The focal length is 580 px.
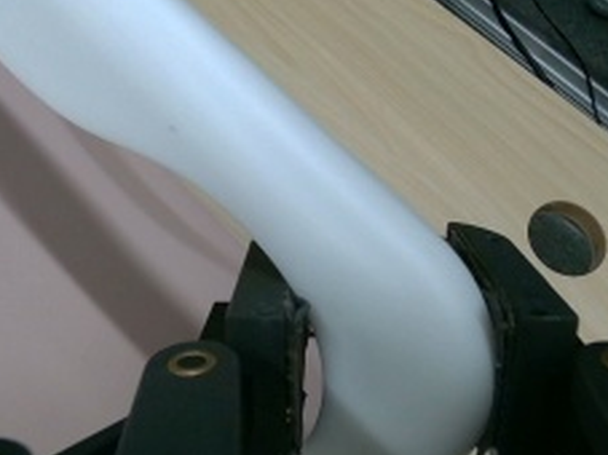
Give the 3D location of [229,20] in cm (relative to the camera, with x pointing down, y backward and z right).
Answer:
(-14.3, -40.5, -5.1)

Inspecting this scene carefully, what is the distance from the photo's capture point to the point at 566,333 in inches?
2.88

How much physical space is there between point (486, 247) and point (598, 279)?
0.29 metres

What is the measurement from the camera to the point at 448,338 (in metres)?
0.08

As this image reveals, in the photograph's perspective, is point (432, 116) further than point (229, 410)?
Yes

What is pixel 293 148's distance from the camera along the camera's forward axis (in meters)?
0.08

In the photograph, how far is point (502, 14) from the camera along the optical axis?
48.84 inches

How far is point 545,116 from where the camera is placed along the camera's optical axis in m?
0.39

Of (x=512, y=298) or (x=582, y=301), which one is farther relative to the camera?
(x=582, y=301)

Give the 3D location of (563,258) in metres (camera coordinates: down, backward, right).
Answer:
(0.019, -0.356, 0.162)

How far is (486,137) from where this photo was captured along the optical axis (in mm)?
379

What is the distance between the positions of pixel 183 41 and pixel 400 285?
47 millimetres

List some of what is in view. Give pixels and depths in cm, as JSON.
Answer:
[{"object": "white handle", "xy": [295, 247], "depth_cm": 8.2}]

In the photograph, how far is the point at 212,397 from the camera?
0.212 ft

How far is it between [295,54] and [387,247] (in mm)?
340

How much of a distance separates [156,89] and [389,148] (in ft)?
0.98

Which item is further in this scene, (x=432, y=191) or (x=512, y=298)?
(x=432, y=191)

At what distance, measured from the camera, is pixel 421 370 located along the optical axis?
79 mm
